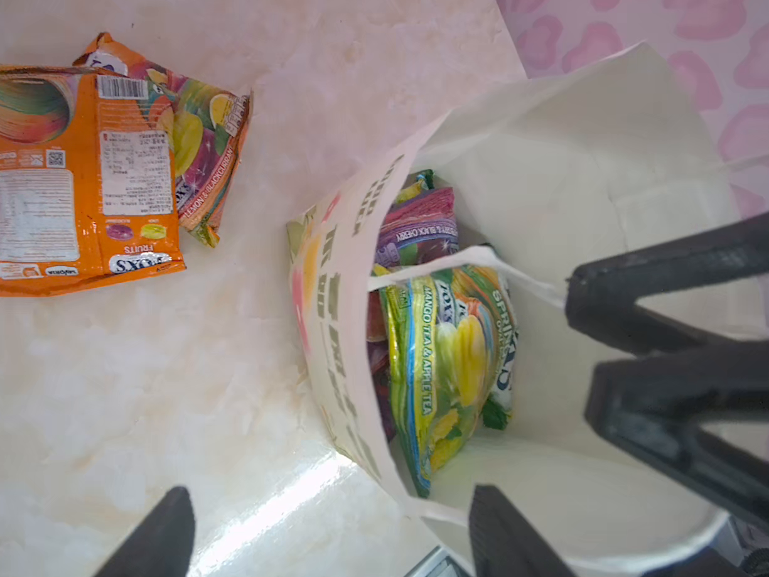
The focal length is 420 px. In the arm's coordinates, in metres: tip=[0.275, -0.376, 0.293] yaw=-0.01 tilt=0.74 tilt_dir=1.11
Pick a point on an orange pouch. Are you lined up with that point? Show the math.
Orange pouch: at (80, 124)
Spot straight below the gripper: (199, 396)
Gap right in the image ≈ -0.098 m
Gap up in the image ≈ 0.186 m
Image right, in the arm's axes = (cos(yaw), sin(yaw)) = (cos(-0.01), sin(-0.01)) = (1.000, -0.010)
Image up, in the arm's axes = (-sin(yaw), cos(yaw)) = (0.010, 1.000)
Move = gap right × image right + gap up × image up = -0.098 × (1.000, -0.010) + 0.186 × (0.010, 1.000) = (-0.096, 0.187) m
New position = tip + move = (0.275, -0.376) + (-0.096, 0.187) = (0.179, -0.189) m
Distance to move = √((-0.096)² + 0.187²) = 0.210 m
Lined up (within 0.02 m)? 0.210 ≥ 0.02, so no
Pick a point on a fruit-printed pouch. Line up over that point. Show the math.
Fruit-printed pouch: at (209, 110)
Spot straight below the gripper: (199, 396)
Gap right in the image ≈ -0.008 m (measured in the arm's xy plane; from this camera angle, the point appears right of the landing spot)
Gap up in the image ≈ 0.215 m
Image right, in the arm's axes = (cos(yaw), sin(yaw)) = (cos(-0.01), sin(-0.01)) = (1.000, -0.010)
Image up, in the arm's axes = (-sin(yaw), cos(yaw)) = (0.010, 1.000)
Move = gap right × image right + gap up × image up = -0.008 × (1.000, -0.010) + 0.215 × (0.010, 1.000) = (-0.006, 0.215) m
New position = tip + move = (0.275, -0.376) + (-0.006, 0.215) = (0.269, -0.161) m
Distance to move = √((-0.006)² + 0.215²) = 0.215 m
Lined up already (within 0.02 m)? 0.215 ≥ 0.02, so no
